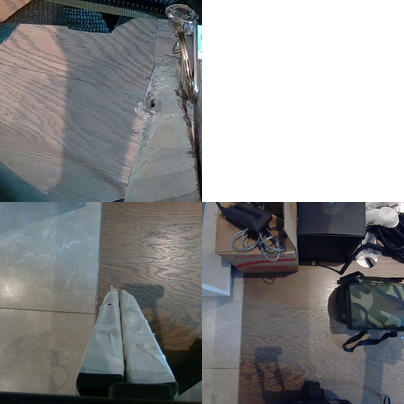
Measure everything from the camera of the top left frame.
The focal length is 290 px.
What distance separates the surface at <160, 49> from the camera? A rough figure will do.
27 cm.

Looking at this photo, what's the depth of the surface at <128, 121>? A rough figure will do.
35 cm.

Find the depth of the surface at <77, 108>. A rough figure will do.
36 cm.

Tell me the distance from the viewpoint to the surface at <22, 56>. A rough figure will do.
34 cm.

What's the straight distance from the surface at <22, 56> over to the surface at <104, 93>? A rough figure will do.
10 cm.

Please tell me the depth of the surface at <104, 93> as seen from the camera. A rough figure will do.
33 cm.

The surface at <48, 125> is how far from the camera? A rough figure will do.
40 cm.

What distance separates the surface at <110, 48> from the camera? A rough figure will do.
29 cm.

